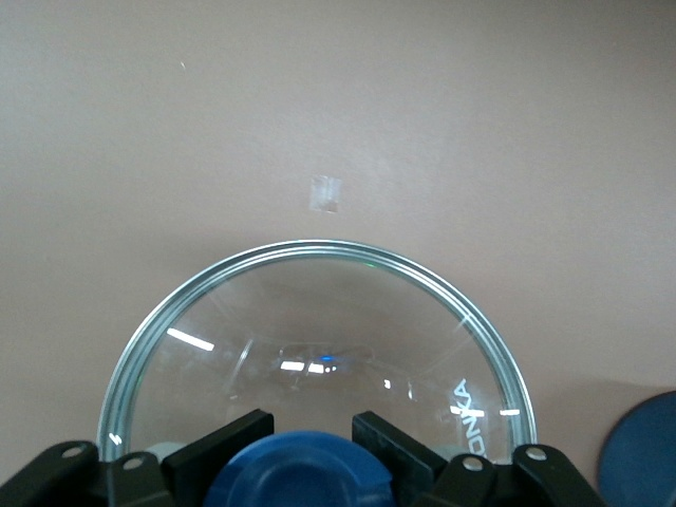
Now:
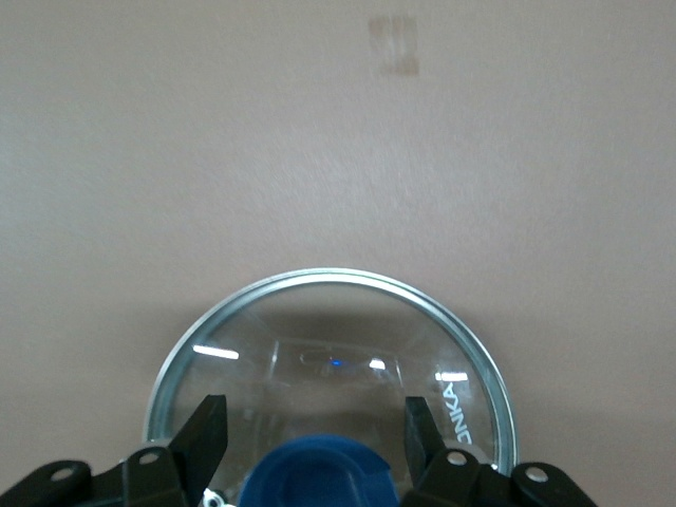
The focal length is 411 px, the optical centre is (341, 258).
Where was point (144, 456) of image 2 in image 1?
on the gripper
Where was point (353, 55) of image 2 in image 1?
[300, 196]
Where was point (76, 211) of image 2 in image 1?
[138, 254]
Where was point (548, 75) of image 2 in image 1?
[404, 225]
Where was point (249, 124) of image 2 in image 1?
[238, 224]
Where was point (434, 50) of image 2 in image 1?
[344, 201]
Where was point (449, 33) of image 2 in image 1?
[354, 193]
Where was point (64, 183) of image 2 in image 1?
[134, 238]
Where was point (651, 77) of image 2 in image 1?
[458, 236]
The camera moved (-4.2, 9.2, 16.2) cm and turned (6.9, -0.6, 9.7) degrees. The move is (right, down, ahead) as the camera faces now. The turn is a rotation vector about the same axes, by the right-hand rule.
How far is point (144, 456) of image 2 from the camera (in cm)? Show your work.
Match in image 1: it moves with the camera, so can't triangulate
Estimated depth: about 11.0 cm
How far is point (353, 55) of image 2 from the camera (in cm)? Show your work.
Match in image 1: (300, 196)
Lens distortion: small
With the camera's turn undone = (300, 196) rotated by (-6.9, 0.6, -9.7) degrees = (299, 253)
Disparity in y = 253 - 55 = 198 px
Pixels from centre = 253 - 258 = -5 px
Depth = (focal length * move down - pixels from centre * move ahead) / disparity = (411 * 9.2 - (-5) * 16.2) / 198 = (3781.2 - (-81)) / 198 = 3862.2 / 198 = 19.5 cm
